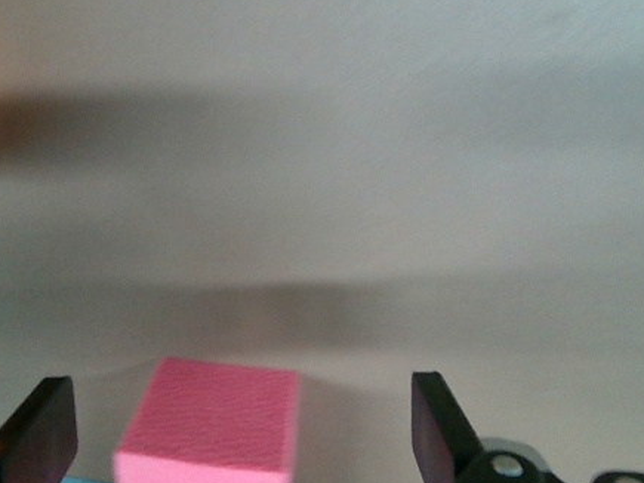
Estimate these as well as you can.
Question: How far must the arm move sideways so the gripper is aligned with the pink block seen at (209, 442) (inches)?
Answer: 0.6 in left.

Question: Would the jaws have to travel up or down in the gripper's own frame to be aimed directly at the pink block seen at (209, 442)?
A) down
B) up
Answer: A

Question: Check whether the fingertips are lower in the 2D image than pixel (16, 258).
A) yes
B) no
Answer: A

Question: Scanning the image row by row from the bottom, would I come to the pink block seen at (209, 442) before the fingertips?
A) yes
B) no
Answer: A

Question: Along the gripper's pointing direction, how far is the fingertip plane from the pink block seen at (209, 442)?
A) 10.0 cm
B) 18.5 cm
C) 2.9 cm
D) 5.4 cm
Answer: C

